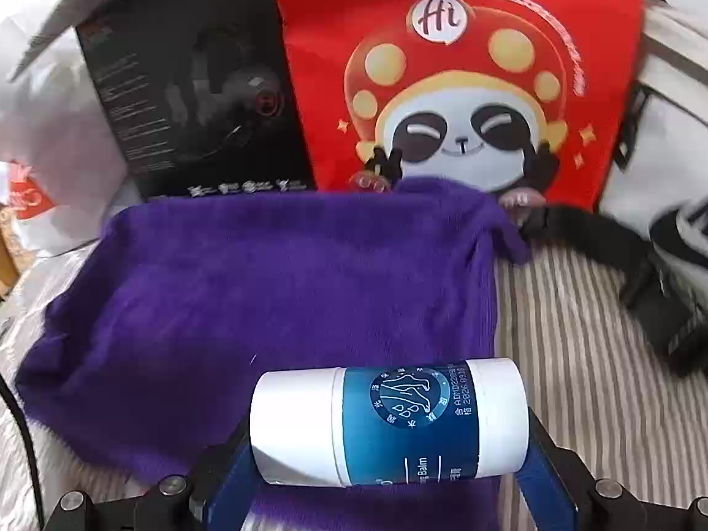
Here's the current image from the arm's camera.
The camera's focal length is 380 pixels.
> Is a leftward sweep from the image centre the one that risks meeting the white Nike bag near [702, 189]?
no
> On a centred gripper, which side is a bumper pad against the purple terry towel near [194, 297] least needed, left or right?
right
